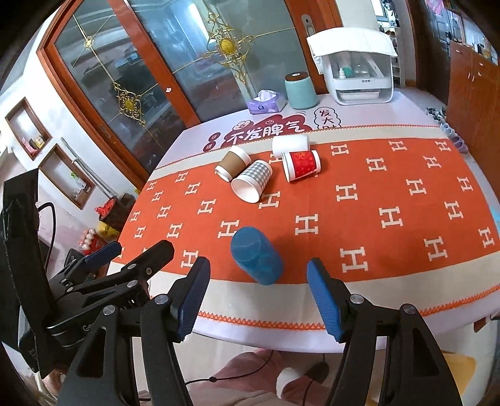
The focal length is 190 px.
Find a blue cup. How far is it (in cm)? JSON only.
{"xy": [252, 251], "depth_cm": 26.7}
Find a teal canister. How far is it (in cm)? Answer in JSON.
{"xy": [301, 92], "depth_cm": 59.8}
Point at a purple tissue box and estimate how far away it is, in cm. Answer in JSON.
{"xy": [275, 105], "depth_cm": 68.2}
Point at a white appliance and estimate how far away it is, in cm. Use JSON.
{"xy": [356, 66], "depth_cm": 46.2}
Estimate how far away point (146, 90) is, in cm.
80.6
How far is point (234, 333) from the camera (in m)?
0.298
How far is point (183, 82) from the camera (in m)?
0.748
